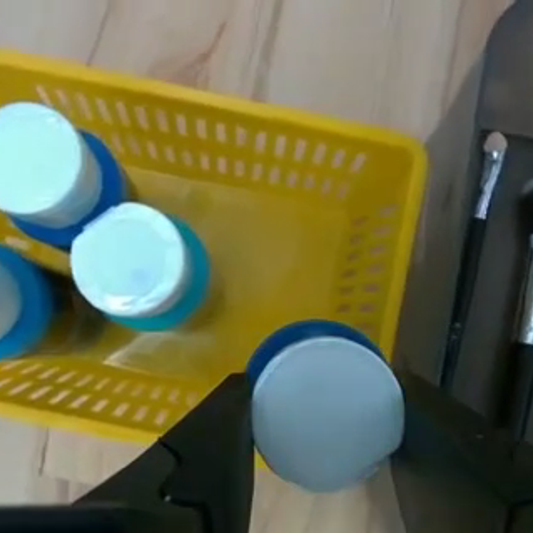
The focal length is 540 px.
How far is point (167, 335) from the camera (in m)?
0.224
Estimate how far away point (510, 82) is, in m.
0.198
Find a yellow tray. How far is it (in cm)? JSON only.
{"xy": [381, 184], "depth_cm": 19.7}
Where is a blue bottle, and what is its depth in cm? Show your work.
Pixel: (323, 401)
Endpoints: (319, 321), (334, 489)
Size in the image = sqrt((334 - 319)**2 + (489 - 321)**2) = 169 px
Real size ~ 3.1 cm
Distance from the camera = focal length * real size / size in the image = 540 * 3.1 / 169 = 9.9 cm
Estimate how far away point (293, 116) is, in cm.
17.5
